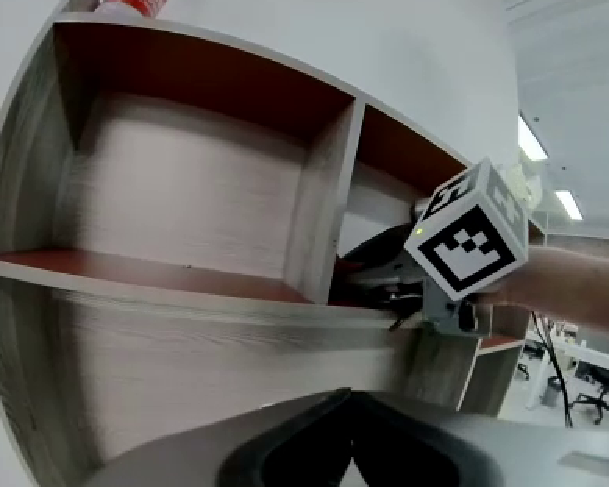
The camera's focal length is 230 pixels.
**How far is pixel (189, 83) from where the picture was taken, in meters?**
0.237 meters

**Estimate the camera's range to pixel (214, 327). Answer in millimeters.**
301 millimeters

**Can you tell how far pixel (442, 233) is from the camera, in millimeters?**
142 millimeters

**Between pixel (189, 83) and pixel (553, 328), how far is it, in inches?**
112.3 inches

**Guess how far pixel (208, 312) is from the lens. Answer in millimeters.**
296 millimeters

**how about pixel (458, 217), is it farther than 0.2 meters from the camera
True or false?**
false

